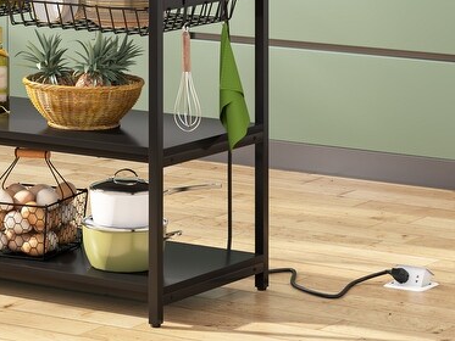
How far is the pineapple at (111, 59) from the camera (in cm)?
619.8
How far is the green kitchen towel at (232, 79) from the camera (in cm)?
612.6
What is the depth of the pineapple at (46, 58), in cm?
628.1
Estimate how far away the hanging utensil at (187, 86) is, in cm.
609.3
